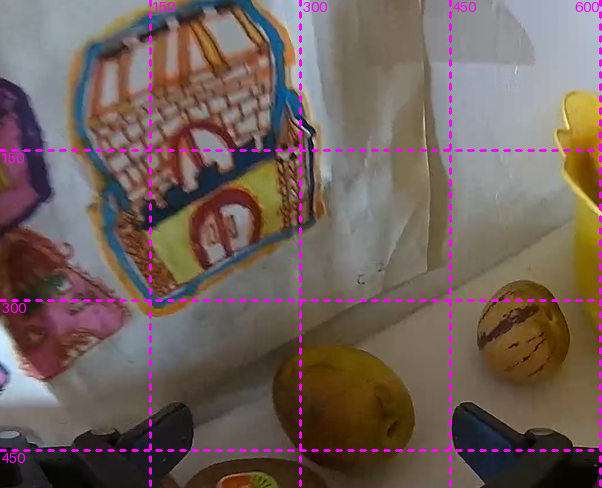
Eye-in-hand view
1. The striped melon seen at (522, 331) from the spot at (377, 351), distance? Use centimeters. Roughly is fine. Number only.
8
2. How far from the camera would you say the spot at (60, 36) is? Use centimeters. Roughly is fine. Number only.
10
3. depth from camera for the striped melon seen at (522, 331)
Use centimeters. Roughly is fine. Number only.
17
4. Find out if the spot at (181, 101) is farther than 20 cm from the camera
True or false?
False.
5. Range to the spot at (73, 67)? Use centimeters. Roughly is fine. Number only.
11
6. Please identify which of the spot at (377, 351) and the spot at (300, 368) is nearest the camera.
spot at (300, 368)
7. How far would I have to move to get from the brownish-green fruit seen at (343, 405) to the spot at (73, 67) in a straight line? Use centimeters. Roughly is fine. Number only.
15
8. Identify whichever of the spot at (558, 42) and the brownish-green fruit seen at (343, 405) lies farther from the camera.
spot at (558, 42)
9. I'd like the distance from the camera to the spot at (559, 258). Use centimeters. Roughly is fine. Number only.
24
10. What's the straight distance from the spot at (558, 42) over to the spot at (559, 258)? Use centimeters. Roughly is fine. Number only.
14
